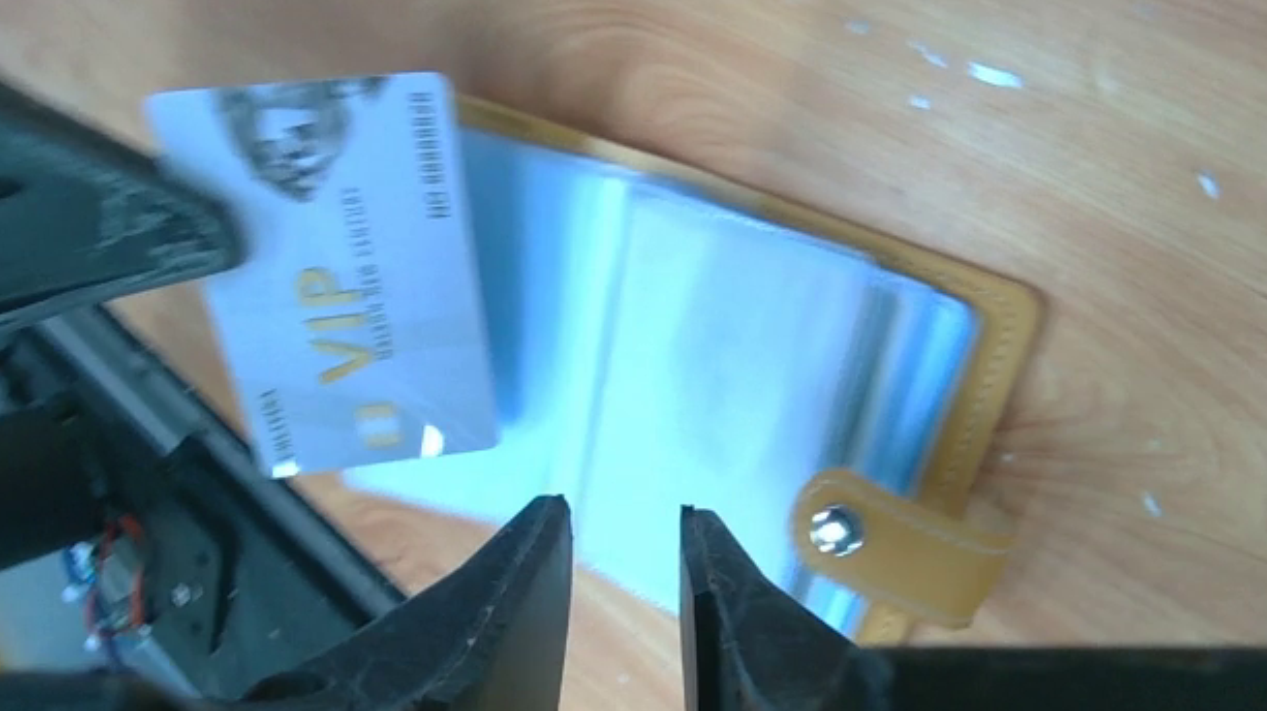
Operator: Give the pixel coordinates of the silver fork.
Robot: Silver fork not visible
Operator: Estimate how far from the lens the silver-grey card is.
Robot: 0.178 m
